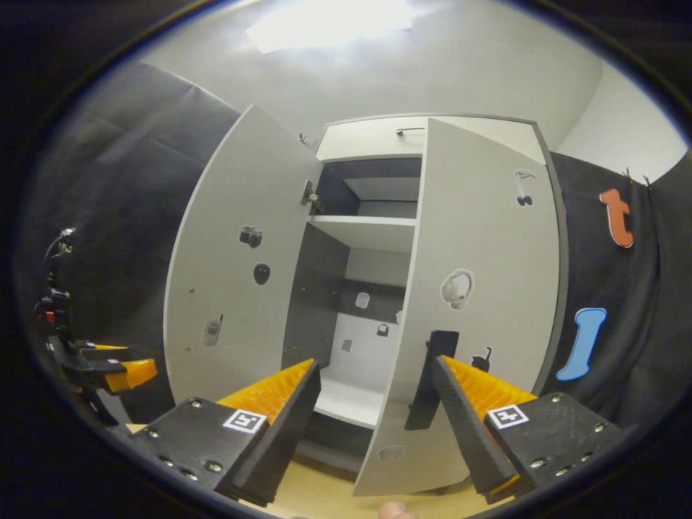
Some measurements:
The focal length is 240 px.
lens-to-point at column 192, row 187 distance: 51.7 cm.
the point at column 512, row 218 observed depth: 25.4 cm.
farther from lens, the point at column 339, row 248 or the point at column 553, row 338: The point at column 339, row 248.
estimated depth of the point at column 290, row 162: 41.1 cm.
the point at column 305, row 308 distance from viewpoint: 53.1 cm.
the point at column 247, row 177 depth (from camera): 32.5 cm.
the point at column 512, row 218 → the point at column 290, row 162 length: 40.1 cm.
